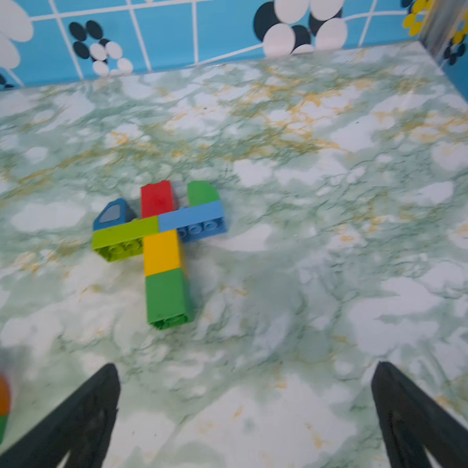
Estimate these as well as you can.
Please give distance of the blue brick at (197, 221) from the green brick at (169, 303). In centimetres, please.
7.6cm

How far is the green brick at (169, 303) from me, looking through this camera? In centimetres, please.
21.3cm

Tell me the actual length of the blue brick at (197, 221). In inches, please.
2.5in

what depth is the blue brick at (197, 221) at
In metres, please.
0.251m

